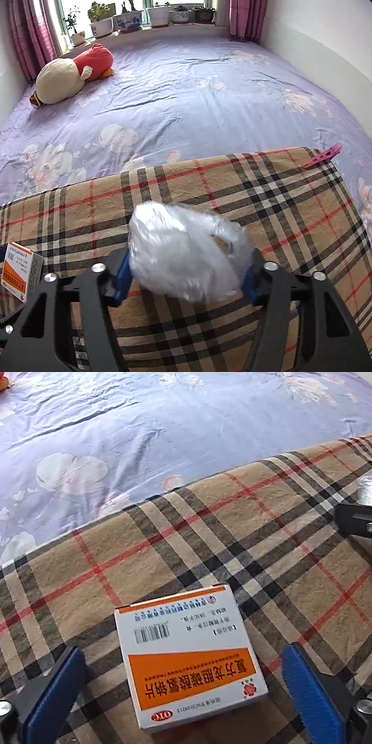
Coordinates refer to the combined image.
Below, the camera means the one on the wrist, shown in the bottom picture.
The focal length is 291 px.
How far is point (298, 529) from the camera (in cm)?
16.2
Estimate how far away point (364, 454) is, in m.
0.215
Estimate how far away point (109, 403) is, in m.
0.635
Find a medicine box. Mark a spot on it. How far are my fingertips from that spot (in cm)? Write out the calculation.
Where the fingertips would meet: at (184, 647), depth ~ 13.1 cm
Medicine box: at (189, 659), depth ~ 10.8 cm
Forward = object depth - fingertip depth = 10.8 - 13.1 = -2.3 cm
Right of the fingertips ~ 0.2 cm
Down from the fingertips ~ -0.1 cm
Total distance = sqrt(forward**2 + right**2 + down**2) = sqrt((-2.3)**2 + 0.2**2 + (-0.1)**2) = 2.3 cm
